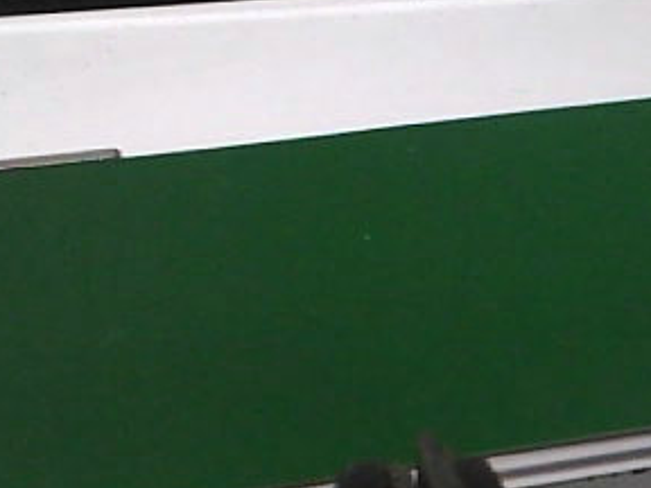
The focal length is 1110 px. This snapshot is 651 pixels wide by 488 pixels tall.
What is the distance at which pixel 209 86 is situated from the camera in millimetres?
556

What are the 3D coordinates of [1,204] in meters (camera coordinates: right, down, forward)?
(-0.116, -0.014, 0.409)

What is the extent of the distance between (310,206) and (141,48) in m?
0.210

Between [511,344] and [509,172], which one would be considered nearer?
[511,344]

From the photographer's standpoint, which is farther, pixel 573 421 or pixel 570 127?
pixel 570 127

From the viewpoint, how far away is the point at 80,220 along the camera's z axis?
15.89 inches

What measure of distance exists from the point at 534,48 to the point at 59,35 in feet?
0.797

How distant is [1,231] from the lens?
40.0 centimetres

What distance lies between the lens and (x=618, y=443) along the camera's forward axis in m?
0.337

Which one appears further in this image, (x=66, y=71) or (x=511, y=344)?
(x=66, y=71)

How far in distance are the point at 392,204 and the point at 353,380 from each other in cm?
7.9

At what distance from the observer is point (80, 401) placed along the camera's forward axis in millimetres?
352

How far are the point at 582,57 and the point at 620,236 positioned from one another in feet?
0.646

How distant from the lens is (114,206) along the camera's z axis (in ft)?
1.336

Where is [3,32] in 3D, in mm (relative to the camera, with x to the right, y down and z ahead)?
(-163, -107, 584)

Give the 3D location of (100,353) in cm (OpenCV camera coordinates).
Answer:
(-7.2, 3.6, 36.4)

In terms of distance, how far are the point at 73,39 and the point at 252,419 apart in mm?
302

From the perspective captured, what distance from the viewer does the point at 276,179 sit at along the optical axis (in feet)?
1.361

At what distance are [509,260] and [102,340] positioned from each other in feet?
0.461

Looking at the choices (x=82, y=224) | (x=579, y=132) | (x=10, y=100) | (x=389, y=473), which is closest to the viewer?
(x=389, y=473)

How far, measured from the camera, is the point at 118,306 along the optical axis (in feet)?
1.236

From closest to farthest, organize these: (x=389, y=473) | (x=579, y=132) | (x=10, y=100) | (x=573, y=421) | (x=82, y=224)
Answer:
(x=389, y=473) < (x=573, y=421) < (x=82, y=224) < (x=579, y=132) < (x=10, y=100)

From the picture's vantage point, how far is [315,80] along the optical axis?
55.7 cm
